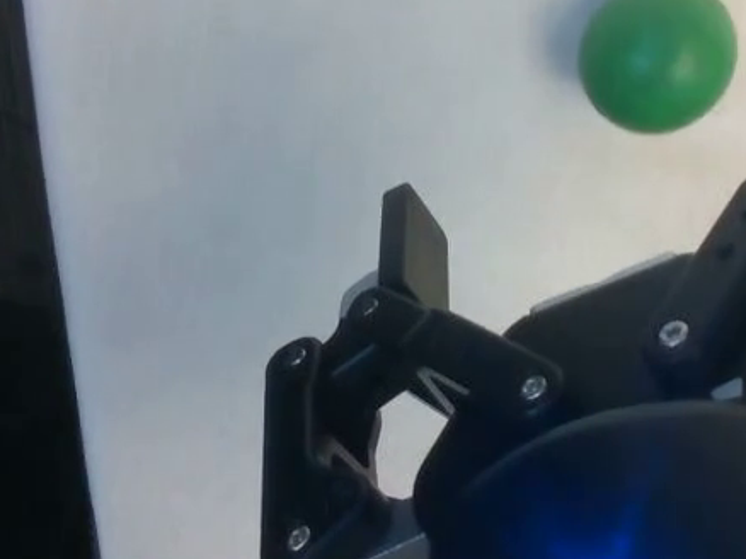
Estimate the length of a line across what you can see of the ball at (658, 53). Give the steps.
Real span ≈ 4.3 cm
Edge pixels: (583, 86), (731, 23)
Span in the image = √((731 - 583)² + (86 - 23)²) = 161 px
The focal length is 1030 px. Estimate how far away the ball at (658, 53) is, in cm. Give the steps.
Depth = focal length · real span / span in the image = 1030 · 4.3 / 161 = 27.5 cm
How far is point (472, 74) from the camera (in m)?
0.328
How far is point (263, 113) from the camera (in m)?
0.342
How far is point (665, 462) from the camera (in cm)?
11.5
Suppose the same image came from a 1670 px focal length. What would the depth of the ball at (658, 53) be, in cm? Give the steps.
Depth = focal length · real span / span in the image = 1670 · 4.3 / 161 = 44.6 cm
